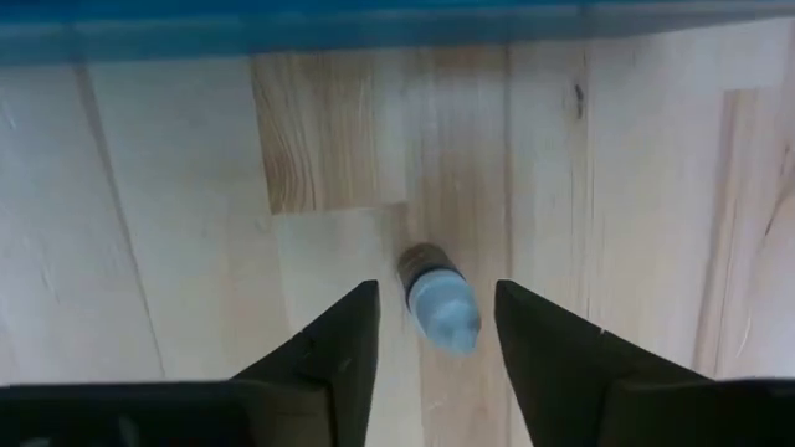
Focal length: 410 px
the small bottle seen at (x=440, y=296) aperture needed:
0.018 m.
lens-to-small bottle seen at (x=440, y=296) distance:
0.109 m.
